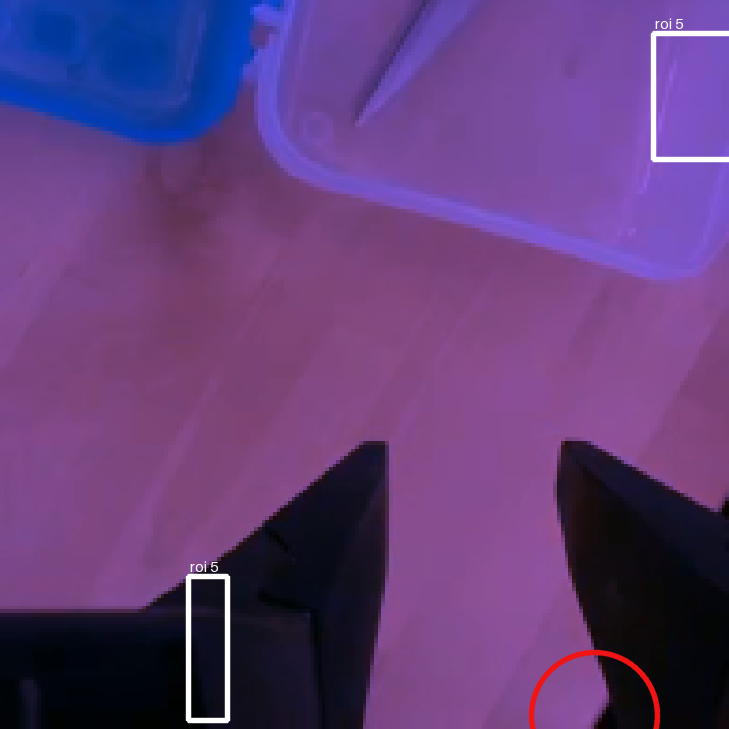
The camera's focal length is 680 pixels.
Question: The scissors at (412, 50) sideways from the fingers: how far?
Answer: 0.9 cm to the left

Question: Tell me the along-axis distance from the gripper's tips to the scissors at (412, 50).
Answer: 11.6 cm

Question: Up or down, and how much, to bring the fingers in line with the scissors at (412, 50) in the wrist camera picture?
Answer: 7.3 cm up

